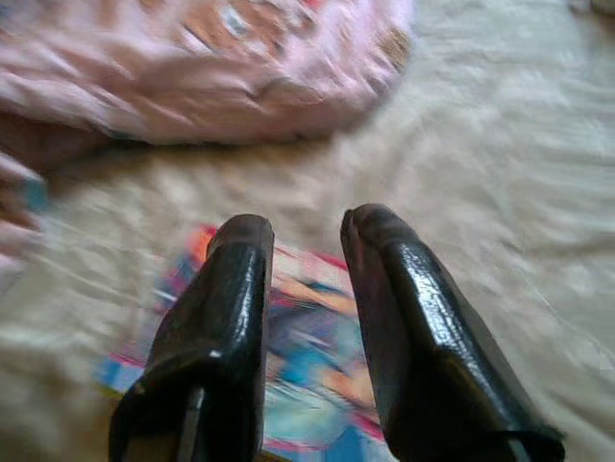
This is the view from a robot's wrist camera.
### The book @ (308, 374) and the spot at pixel (598, 425): distance, in centimeters?
approx. 18.9 cm

### Would you say the spot at pixel (543, 379) sits under 40 cm away from the camera? (yes/no)
yes

### More than 10 cm between the camera and the book @ (308, 374)? (yes/no)
yes

### Hey, which is nearer the camera, the spot at pixel (598, 425) or the spot at pixel (242, 16)?
the spot at pixel (598, 425)

### Is it the case that the spot at pixel (109, 310) is closer to the camera than the spot at pixel (82, 92)? (yes/no)
yes

